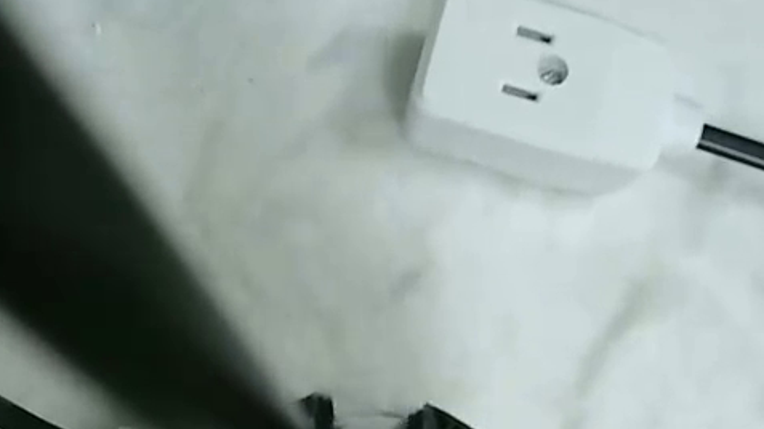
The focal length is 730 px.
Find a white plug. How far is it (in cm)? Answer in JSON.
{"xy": [542, 92], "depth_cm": 14.1}
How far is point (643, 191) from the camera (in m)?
0.160
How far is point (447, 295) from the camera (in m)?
0.156
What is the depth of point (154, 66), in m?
0.165
